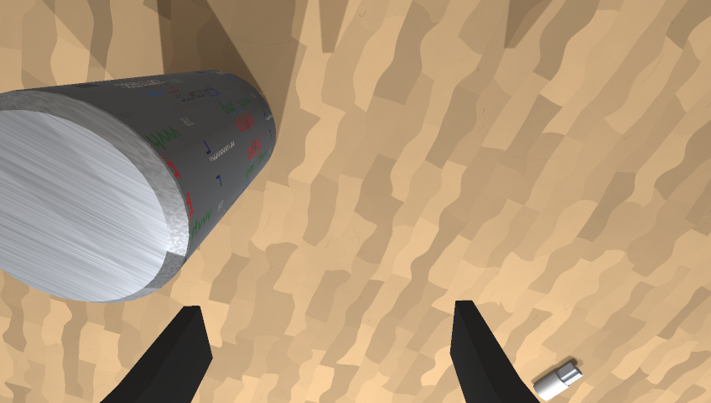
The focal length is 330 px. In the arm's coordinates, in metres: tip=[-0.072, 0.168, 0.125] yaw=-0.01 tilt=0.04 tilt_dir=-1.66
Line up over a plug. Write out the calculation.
Plug: pixel (557, 381)
Going straight down, the gripper lands at: (344, 182)
Error right in the picture: about 0.173 m
Error up in the picture: about -0.178 m
Picture right, in the arm's axes = (cos(yaw), sin(yaw)) = (cos(-0.01), sin(-0.01)) = (1.000, -0.010)
Picture up, in the arm's axes = (-sin(yaw), cos(yaw)) = (0.010, 1.000)
Move = error right * picture right + error up * picture up = 0.173 * (1.000, -0.010) + (-0.178) * (0.010, 1.000) = (0.171, -0.180) m
Goal = tip + move = (-0.072, 0.168) + (0.171, -0.180) = (0.099, -0.012) m
Distance to move = sqrt(0.171^2 + (-0.180)^2) = 0.248 m
Already lined up (within 0.02 m)? 0.248 >= 0.02, so no
